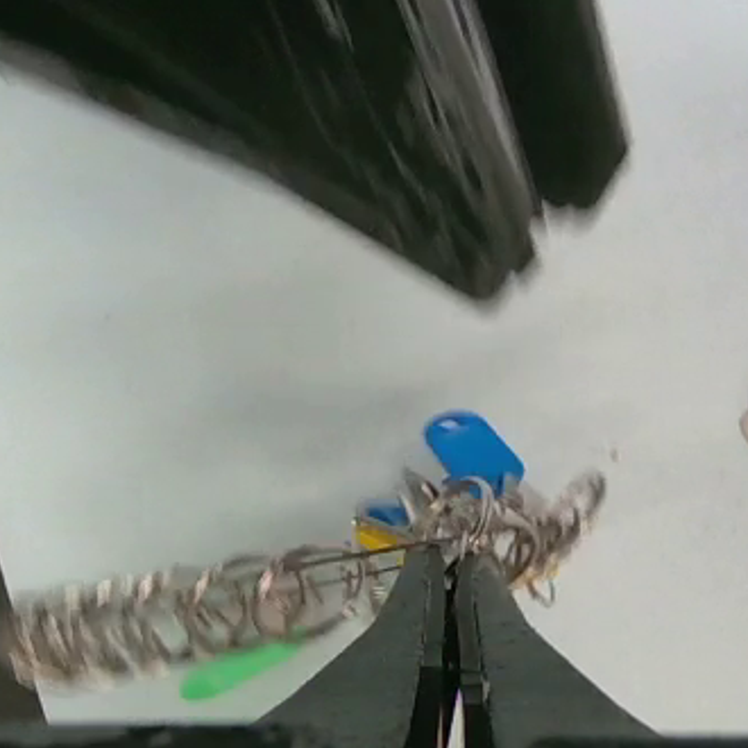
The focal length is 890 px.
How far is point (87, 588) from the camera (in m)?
0.309
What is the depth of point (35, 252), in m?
0.318
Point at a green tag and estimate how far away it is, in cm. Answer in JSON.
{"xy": [236, 669], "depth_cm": 32.6}
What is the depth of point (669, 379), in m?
0.415
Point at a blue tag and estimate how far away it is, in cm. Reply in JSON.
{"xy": [472, 452], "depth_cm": 37.1}
